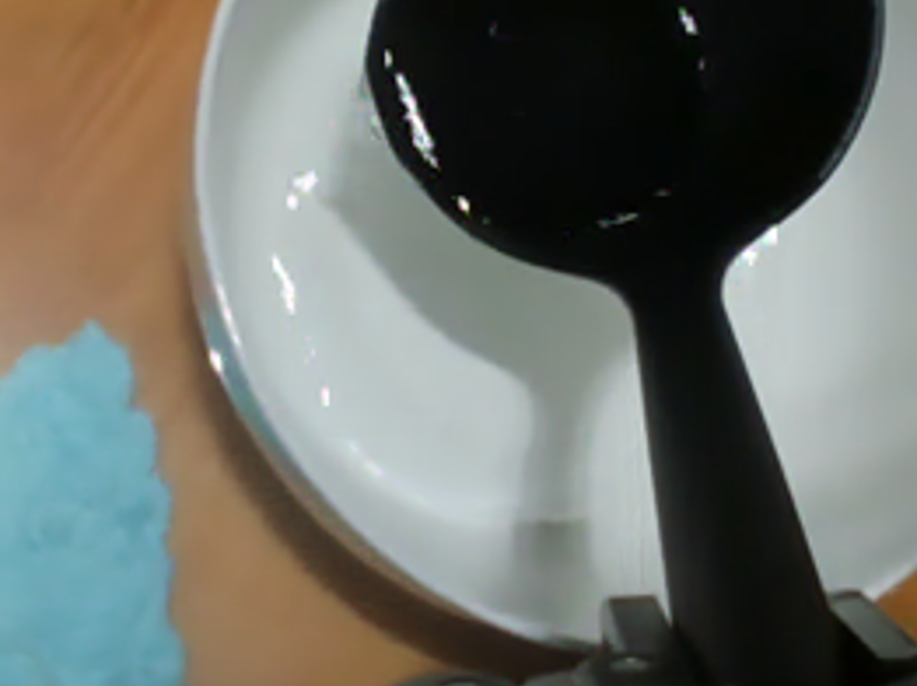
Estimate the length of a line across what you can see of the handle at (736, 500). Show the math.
True size ≈ 1.5 cm
Endpoints: (660, 526), (787, 484)
Apparent size = √((787 − 660)² + (526 − 484)²) = 134 px
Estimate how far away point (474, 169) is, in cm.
24.4
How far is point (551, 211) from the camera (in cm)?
24.3
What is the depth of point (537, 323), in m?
0.37
